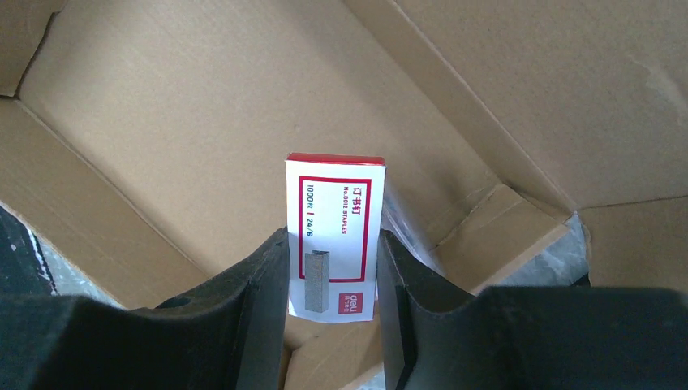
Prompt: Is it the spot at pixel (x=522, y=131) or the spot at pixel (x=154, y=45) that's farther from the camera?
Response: The spot at pixel (x=154, y=45) is more distant.

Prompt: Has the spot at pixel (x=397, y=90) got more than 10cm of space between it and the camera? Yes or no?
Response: yes

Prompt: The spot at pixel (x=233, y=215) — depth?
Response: It's roughly 22.1cm from the lens.

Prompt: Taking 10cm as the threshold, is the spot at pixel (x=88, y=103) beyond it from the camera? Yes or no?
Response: yes

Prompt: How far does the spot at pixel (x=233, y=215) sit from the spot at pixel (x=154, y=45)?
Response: Roughly 10.7cm.

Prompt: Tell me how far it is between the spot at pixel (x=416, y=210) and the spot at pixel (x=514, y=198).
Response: My estimate is 5.4cm.

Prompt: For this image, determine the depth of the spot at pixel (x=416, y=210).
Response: About 21.0cm.

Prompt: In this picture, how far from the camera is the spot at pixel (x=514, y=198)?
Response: The spot at pixel (x=514, y=198) sits about 18.3cm away.

